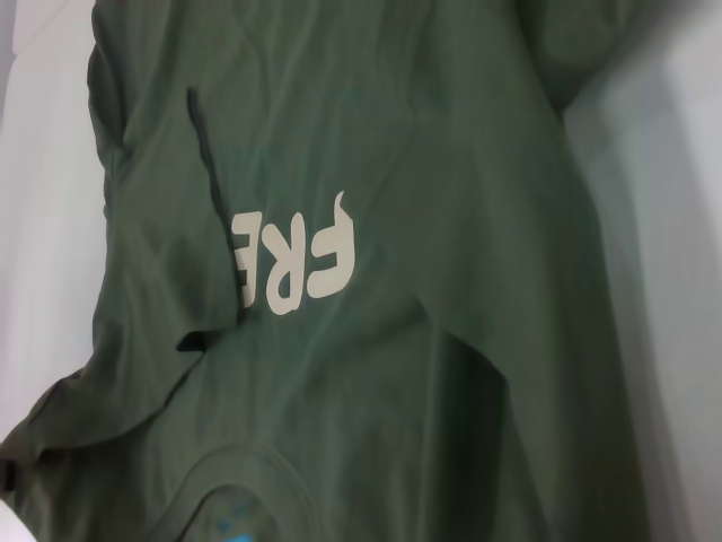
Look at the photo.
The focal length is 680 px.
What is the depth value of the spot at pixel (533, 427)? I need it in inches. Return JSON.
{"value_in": 8.5}

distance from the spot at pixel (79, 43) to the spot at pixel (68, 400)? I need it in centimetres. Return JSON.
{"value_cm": 39.0}

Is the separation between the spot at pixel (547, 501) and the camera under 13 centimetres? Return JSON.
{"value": false}

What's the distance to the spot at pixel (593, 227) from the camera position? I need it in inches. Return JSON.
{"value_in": 8.7}

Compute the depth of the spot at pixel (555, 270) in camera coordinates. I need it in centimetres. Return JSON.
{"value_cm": 22.3}

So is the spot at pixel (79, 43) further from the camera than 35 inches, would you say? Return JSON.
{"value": false}

